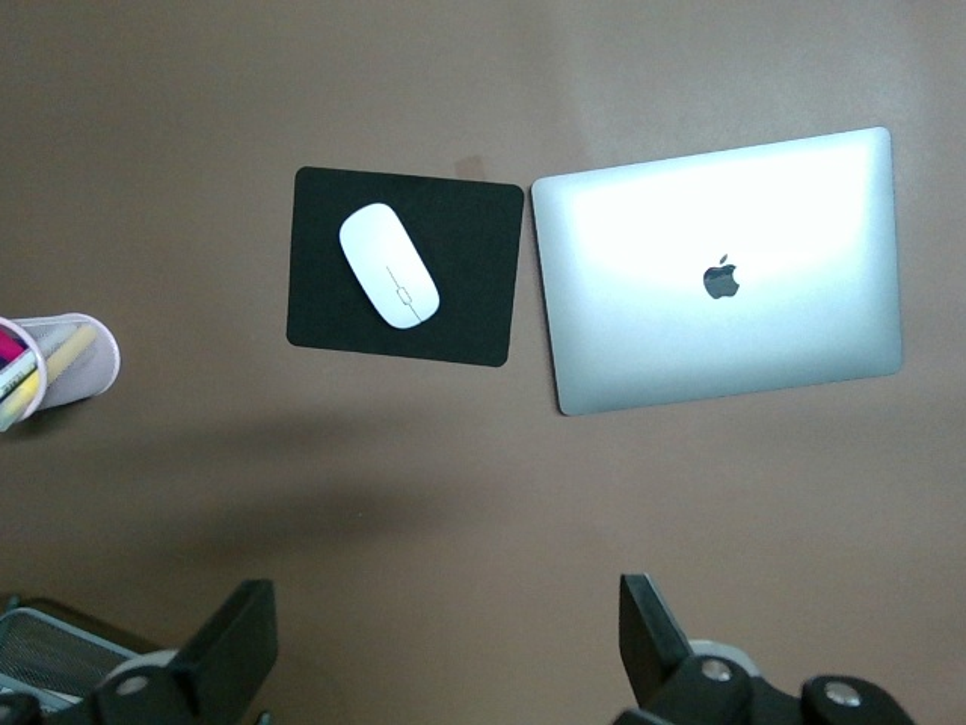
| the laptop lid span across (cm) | 20.8 |
